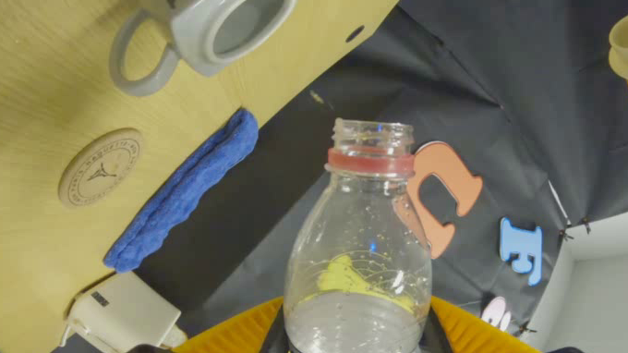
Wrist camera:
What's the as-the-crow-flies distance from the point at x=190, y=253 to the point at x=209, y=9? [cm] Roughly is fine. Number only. 64
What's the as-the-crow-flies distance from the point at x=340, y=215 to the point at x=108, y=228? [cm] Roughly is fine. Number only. 39
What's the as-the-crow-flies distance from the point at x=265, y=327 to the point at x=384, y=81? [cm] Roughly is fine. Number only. 90
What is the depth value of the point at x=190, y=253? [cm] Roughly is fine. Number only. 62
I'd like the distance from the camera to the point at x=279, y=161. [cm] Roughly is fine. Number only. 72
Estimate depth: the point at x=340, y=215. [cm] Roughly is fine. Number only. 11
